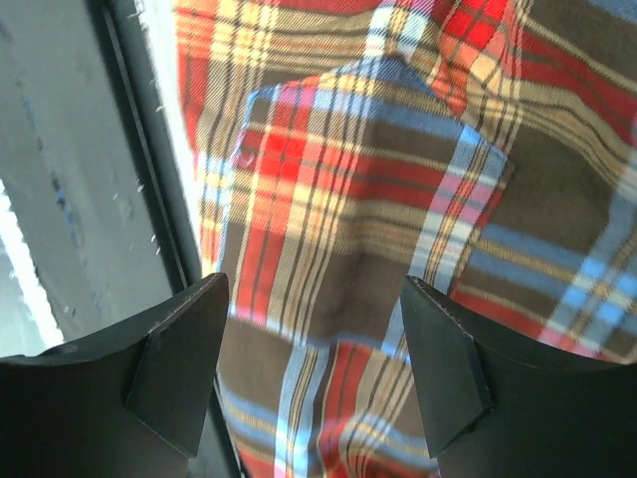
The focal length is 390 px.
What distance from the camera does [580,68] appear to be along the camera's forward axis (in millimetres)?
138

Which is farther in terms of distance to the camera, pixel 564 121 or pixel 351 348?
pixel 351 348

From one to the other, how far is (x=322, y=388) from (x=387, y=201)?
0.09 meters

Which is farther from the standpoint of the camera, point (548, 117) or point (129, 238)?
point (129, 238)

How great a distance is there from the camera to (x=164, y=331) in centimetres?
9.1

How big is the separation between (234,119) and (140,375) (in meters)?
0.12

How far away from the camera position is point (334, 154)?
15.5 cm

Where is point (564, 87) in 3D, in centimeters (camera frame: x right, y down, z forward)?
(8.9, -5.5, 14.0)

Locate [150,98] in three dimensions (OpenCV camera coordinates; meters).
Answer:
(-0.090, -0.075, 0.206)

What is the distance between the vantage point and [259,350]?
0.610 ft

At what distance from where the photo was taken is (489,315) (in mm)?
175

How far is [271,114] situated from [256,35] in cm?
3.2

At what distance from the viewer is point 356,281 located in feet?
0.57

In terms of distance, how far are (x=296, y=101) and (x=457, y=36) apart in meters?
0.07

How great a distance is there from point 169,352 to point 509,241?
13.9cm

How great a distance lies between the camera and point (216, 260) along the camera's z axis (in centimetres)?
18.8

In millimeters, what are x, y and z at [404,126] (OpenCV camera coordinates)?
(33, -44, 152)

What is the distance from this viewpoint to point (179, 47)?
168 mm

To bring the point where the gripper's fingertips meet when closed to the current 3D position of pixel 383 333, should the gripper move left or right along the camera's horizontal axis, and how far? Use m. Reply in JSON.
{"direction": "right", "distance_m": 0.032}

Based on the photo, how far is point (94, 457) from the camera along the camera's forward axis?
6.8cm

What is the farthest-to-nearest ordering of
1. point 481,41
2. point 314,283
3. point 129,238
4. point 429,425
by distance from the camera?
point 129,238
point 314,283
point 481,41
point 429,425

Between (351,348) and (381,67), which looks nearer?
(381,67)

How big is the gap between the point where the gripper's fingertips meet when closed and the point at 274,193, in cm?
4.4

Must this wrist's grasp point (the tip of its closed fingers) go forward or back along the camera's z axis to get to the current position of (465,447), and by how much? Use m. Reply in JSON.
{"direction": "back", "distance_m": 0.064}

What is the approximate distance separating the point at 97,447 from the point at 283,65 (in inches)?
5.62

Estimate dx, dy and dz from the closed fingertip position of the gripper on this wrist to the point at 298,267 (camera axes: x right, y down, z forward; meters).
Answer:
(-0.007, -0.005, 0.023)

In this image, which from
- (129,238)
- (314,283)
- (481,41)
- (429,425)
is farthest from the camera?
(129,238)
